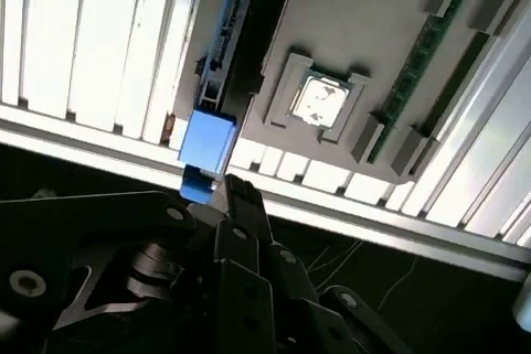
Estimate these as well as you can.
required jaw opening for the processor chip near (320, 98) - 34 millimetres
